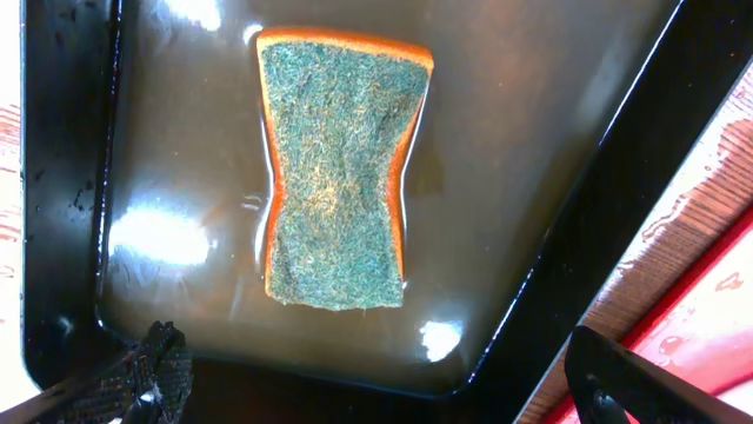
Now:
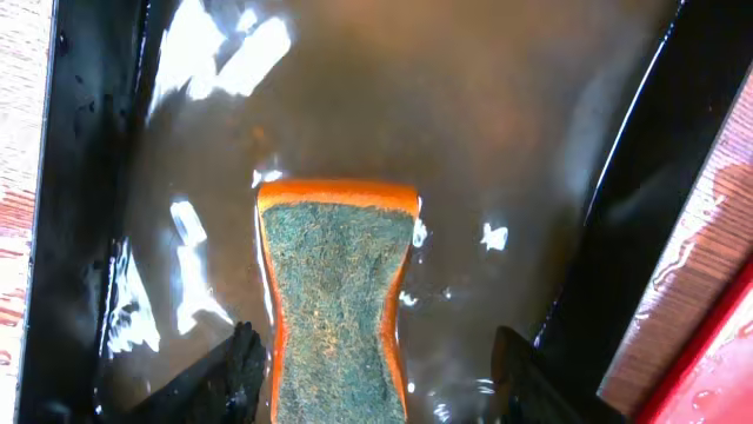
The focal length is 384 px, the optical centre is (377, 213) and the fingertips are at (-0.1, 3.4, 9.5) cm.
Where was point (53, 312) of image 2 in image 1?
[48, 226]
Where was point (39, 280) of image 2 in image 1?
[31, 200]
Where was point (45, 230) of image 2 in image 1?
[33, 146]
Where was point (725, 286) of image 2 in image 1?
[712, 242]
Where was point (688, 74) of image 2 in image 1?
[716, 17]
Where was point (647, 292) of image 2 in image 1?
[636, 241]
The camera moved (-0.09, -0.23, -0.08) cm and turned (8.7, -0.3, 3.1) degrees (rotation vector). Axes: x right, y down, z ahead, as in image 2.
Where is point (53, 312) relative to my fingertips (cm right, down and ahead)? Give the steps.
Same point in image 1: (48, 226)
Lens distortion: small
Corrected for the turn = (48, 226) rotated by (-8.7, 0.3, -3.1) degrees = (48, 303)
Disparity in y = 303 − 312 = -9 px, too small to triangulate
Depth by eye ≈ 11.7 cm
Right of the camera ≈ -10.0 cm
Down from the camera ≈ 3.1 cm
Offset = (right, down, depth) − fingertips = (-10.0, 3.1, 11.7) − (-0.1, 3.4, 9.5) = (-9.9, -0.3, 2.2) cm
Between the fingers? no
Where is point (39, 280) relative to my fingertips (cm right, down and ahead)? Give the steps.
Same point in image 1: (31, 200)
Lens distortion: small
Corrected for the turn = (31, 200) rotated by (-8.7, 0.3, -3.1) degrees = (33, 277)
Disparity in x = 33 − 39 = -6 px, too small to triangulate
Depth by eye ≈ 10.7 cm
Right of the camera ≈ -9.6 cm
Down from the camera ≈ 1.9 cm
Offset = (right, down, depth) − fingertips = (-9.6, 1.9, 10.7) − (-0.1, 3.4, 9.5) = (-9.5, -1.5, 1.2) cm
Between the fingers? no
